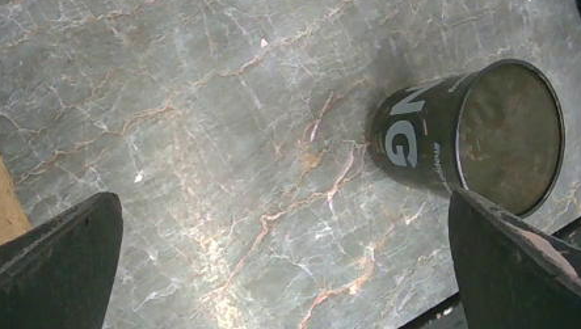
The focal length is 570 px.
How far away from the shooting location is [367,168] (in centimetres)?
37.8

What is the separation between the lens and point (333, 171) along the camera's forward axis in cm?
36.4

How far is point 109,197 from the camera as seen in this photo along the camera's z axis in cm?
14.0

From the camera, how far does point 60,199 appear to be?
0.285 meters

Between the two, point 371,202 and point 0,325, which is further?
point 371,202

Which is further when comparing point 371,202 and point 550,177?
point 371,202

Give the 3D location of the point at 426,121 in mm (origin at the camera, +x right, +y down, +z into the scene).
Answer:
(74, -24, 307)

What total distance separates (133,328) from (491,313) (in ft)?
0.770

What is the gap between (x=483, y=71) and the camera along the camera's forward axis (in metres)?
0.293

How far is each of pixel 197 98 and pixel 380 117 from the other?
0.124 meters

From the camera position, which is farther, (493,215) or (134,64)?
(134,64)

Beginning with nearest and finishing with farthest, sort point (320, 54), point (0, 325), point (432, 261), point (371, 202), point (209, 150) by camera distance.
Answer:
1. point (0, 325)
2. point (209, 150)
3. point (320, 54)
4. point (371, 202)
5. point (432, 261)

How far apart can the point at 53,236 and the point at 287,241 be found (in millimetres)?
250

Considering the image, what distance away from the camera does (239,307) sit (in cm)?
33.9

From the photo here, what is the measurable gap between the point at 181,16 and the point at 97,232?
0.665 ft

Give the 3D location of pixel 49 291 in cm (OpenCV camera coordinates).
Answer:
(-4.4, 2.3, 10.4)

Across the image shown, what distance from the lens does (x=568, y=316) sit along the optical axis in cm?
8.6

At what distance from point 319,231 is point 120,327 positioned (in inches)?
5.14

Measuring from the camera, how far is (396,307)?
1.308ft

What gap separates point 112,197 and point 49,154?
157 millimetres

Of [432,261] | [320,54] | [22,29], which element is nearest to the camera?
[22,29]

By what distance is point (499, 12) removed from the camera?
429 mm

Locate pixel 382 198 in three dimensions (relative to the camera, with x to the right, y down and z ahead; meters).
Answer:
(0.062, 0.023, 0.385)
